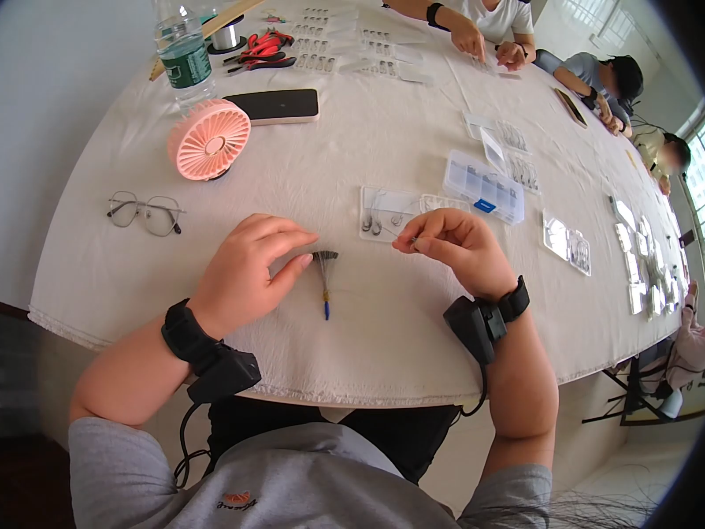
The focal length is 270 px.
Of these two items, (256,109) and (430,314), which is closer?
(430,314)

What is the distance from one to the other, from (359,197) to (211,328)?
0.698ft

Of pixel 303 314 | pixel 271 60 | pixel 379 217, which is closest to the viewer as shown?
pixel 303 314

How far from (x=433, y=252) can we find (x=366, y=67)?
383 millimetres

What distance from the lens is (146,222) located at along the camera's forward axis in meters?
0.254

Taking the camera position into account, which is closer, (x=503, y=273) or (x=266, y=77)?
(x=503, y=273)

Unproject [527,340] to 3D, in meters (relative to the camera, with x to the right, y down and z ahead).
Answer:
(0.175, 0.075, 0.219)

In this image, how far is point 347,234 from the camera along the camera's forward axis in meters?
0.293

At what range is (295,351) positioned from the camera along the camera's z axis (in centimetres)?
24.7

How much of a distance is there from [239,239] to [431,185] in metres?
0.244

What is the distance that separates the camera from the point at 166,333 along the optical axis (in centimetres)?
18.0

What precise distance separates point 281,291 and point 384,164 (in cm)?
21.2

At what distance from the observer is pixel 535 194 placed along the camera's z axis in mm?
370

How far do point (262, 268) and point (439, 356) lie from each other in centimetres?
20.2

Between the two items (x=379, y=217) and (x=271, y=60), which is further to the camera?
(x=271, y=60)

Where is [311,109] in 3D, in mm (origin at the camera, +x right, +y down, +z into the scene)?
(-53, -212, 325)

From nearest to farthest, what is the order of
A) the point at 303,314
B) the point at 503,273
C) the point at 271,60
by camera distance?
the point at 503,273 → the point at 303,314 → the point at 271,60

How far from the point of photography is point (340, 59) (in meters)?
0.391

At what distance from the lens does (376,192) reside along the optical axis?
0.313 metres

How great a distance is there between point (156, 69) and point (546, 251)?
672 mm

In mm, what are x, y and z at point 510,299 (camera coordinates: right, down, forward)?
(152, 34, 226)

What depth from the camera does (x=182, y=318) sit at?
0.609 ft

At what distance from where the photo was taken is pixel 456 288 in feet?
0.977
